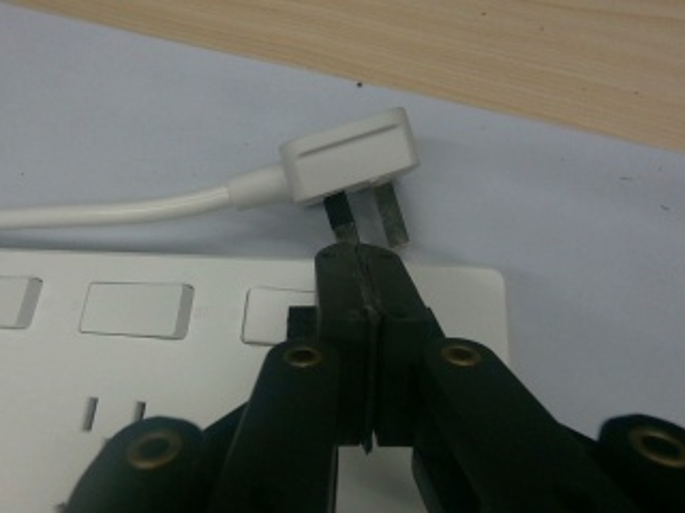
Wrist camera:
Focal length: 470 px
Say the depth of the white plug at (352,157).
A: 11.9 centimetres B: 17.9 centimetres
A
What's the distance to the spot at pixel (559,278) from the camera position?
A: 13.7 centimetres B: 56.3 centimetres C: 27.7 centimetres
A
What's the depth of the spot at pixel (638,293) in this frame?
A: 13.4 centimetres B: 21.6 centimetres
A
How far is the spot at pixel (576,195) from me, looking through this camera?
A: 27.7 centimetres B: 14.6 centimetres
B
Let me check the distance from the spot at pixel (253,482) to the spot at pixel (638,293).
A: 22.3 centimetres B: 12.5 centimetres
B
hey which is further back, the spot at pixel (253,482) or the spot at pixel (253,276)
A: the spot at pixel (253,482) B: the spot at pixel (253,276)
B
